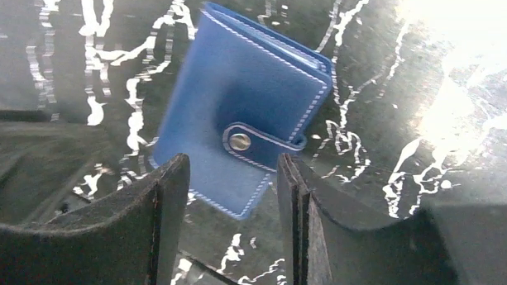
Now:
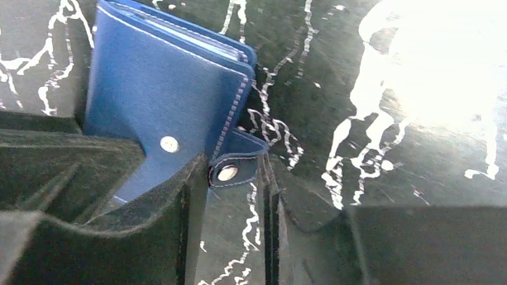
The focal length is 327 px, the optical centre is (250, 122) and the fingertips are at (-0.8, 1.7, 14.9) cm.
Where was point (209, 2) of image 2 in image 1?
[311, 24]
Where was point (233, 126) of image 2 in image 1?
[304, 129]
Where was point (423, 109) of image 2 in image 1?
[489, 137]
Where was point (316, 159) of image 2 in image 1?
[380, 172]
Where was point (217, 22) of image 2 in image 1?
[314, 41]
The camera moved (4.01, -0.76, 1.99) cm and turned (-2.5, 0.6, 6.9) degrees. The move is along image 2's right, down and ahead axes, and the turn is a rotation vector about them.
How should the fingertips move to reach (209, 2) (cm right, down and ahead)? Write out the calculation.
Match in image 1: (311, 24)
Lens distortion: small
Without the rotation = (311, 24) rotated by (2.5, -0.6, -6.9) degrees = (295, 2)
Shift in x = 295 - 209 = 86 px
Pixels from centre = 295 - 250 = 45 px
Depth = (focal length · move right - pixels from centre · move ahead) / shift = (327 · 4.01 - 45 · 1.99) / 86 = (1311.27 - 89.55) / 86 = 1221.72 / 86 = 14.2 cm
Right of the camera = (x - centre x) · depth / focal length = (209 - 250) · 14.2 / 327 = -1.8 cm
Down from the camera = (y - centre y) · depth / focal length = (2 - 122) · 14.2 / 327 = -5.2 cm
Offset = (right, down, depth) - fingertips = (-1.8, -5.2, 14.2) - (-0.8, 1.7, 14.9) = (-1.0, -6.9, -0.7) cm
Between the fingers? no
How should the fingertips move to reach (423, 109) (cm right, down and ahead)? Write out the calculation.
Match in image 1: (489, 137)
Lens distortion: small
Without the rotation = (489, 137) rotated by (2.5, -0.6, -6.9) degrees = (483, 94)
Shift in x = 483 - 423 = 60 px
Pixels from centre = 483 - 250 = 233 px
Depth = (focal length · move right - pixels from centre · move ahead) / shift = (327 · 4.01 - 233 · 1.99) / 60 = (1311.27 - 463.67) / 60 = 847.6 / 60 = 14.1 cm
Right of the camera = (x - centre x) · depth / focal length = (423 - 250) · 14.1 / 327 = 7.5 cm
Down from the camera = (y - centre y) · depth / focal length = (109 - 122) · 14.1 / 327 = -0.6 cm
Offset = (right, down, depth) - fingertips = (7.5, -0.6, 14.1) - (-0.8, 1.7, 14.9) = (8.3, -2.3, -0.8) cm
Between the fingers? no
